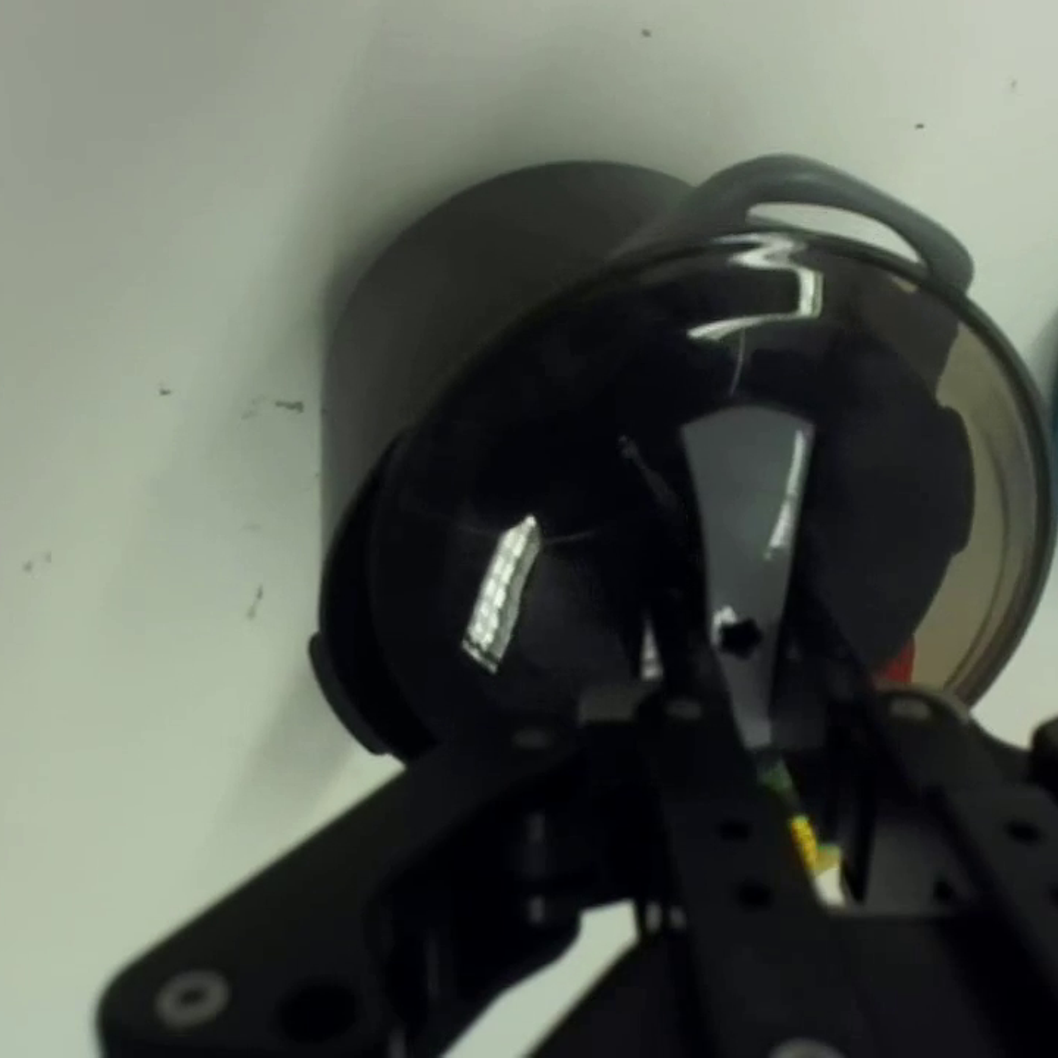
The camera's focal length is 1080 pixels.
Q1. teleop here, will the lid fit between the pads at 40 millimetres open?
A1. no

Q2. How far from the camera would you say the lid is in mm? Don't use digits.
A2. one hundred fifty-six millimetres

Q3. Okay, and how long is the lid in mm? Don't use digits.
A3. one hundred nine millimetres

